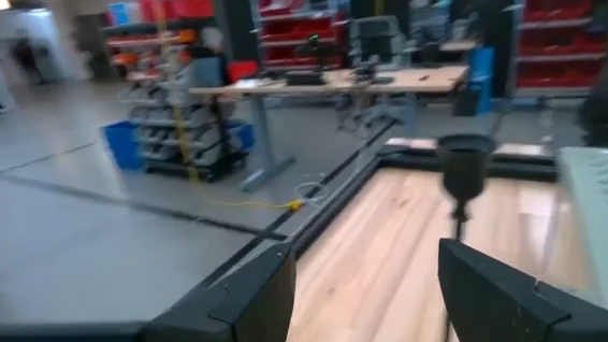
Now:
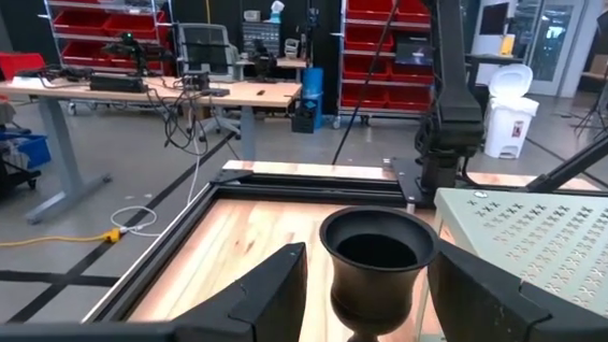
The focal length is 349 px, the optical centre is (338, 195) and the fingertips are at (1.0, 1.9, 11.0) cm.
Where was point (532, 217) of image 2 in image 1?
out of view
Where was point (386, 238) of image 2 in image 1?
[473, 149]
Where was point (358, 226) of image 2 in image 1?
[458, 143]
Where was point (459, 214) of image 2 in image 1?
[576, 171]
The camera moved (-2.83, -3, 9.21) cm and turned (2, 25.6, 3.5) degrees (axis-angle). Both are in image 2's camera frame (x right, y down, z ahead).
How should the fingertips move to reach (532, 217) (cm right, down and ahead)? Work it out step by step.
Match in image 1: out of view, so can't triangulate
Estimated depth ≈ 22.1 cm
Right of the camera = (x - centre x) × depth / focal length = (532 - 338) × 22.1 / 349 = 12.3 cm
Down from the camera = (y - centre y) × depth / focal length = (217 - 195) × 22.1 / 349 = 1.4 cm
From the fingertips = (right, down, depth) - fingertips = (12.3, 1.4, 22.1) - (1.0, 1.9, 11.0) = (11.3, -0.5, 11.1) cm
Between the fingers? no
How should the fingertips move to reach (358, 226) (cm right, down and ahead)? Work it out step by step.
Match in image 1: (458, 143)
Lens distortion: small
Corrected for the turn = (458, 143) rotated by (-2, -25.6, -3.5) degrees = (295, 156)
Disparity in y = 156 - 226 = -70 px
Pixels from centre = 156 - 195 = -39 px
Depth = (focal length × move down - pixels from centre × move ahead) / disparity = (349 × (-3) - (-39) × 9.21) / (-70) = (-1047 - (-359.19)) / (-70) = -687.81 / (-70) = 9.8 cm
Right of the camera = (x - centre x) × depth / focal length = (358 - 338) × 9.8 / 349 = 0.6 cm
Down from the camera = (y - centre y) × depth / focal length = (226 - 195) × 9.8 / 349 = 0.9 cm
From the fingertips = (right, down, depth) - fingertips = (0.6, 0.9, 9.8) - (1.0, 1.9, 11.0) = (-0.4, -1.0, -1.2) cm
Between the fingers? maybe
